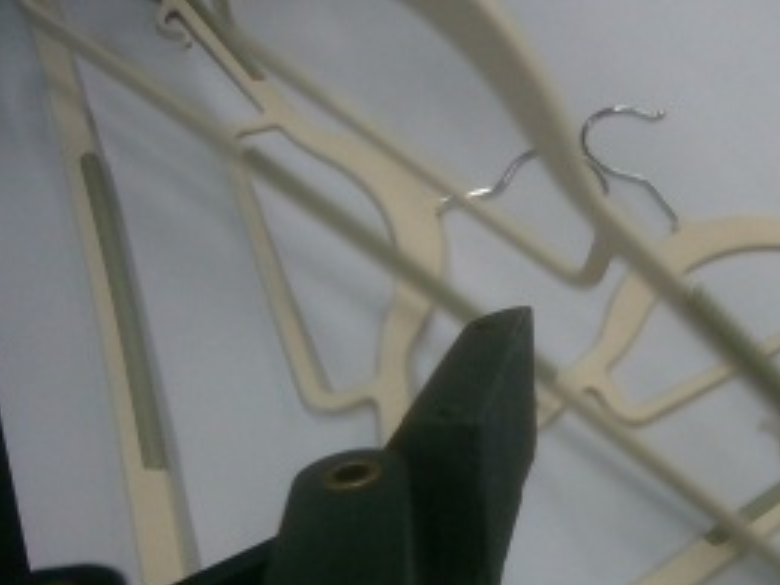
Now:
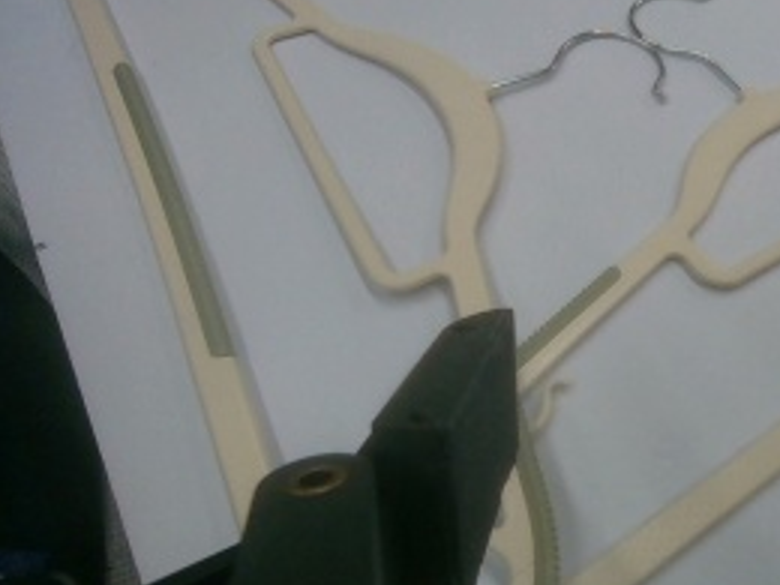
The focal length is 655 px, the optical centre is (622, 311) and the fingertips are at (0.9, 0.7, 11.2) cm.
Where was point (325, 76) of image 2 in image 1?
[285, 177]
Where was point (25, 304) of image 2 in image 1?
out of view
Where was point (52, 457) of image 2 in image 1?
out of view
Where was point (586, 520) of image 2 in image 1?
out of view
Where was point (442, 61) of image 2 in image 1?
[397, 170]
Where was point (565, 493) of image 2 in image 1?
out of view
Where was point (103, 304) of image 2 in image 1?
[47, 407]
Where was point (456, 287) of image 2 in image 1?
[382, 412]
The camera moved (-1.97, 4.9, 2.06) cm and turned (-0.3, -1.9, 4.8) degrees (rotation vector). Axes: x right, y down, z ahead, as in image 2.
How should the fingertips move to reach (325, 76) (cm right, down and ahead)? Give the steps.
Same point in image 1: (285, 177)
Lens distortion: small
Corrected for the turn = (285, 177) rotated by (0.3, 1.9, -4.8) degrees = (302, 203)
Shift in y = 203 - 76 = 127 px
Pixels from centre = 203 - 311 = -108 px
Depth = (focal length * move down - pixels from centre * move ahead) / shift = (655 * 4.9 - (-108) * 2.06) / 127 = (3209.5 - (-222.48)) / 127 = 3431.98 / 127 = 27.0 cm
Right of the camera: about -12.4 cm
Down from the camera: about -9.8 cm
Offset = (right, down, depth) - fingertips = (-12.4, -9.8, 27.0) - (0.9, 0.7, 11.2) = (-13.3, -10.5, 15.8) cm
Between the fingers? no
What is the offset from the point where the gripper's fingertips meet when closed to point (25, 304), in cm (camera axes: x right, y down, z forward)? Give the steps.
Same point in image 1: out of view, so can't triangulate
Depth by eye: about 21.9 cm
Right of the camera: about -20.2 cm
Down from the camera: about -0.2 cm
Offset = (right, down, depth) - fingertips = (-20.2, -0.2, 21.9) - (0.9, 0.7, 11.2) = (-21.1, -0.9, 10.7) cm
Between the fingers? no
